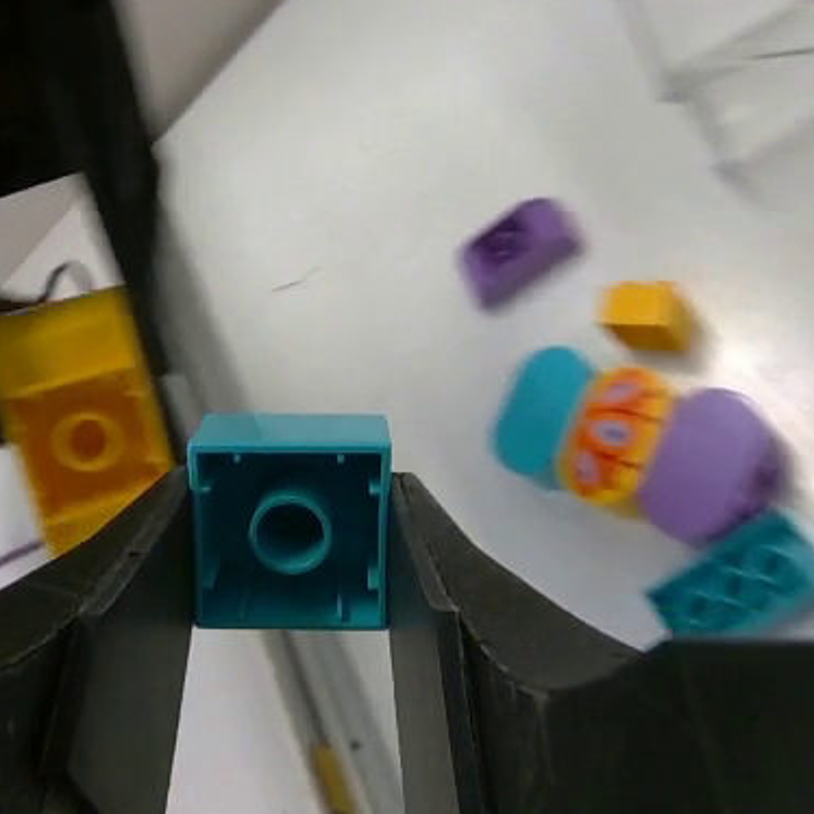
A vertical line sweeps across the photo from left to right. Which does it reach last, the small yellow studded brick located at (x=647, y=314) or the purple brick located at (x=521, y=244)?
Options: the purple brick | the small yellow studded brick
Answer: the small yellow studded brick
Which side of the purple brick located at (x=521, y=244), right or left in the camera view, faces away from the small yellow studded brick located at (x=647, y=314)?
Options: right | left
Answer: left
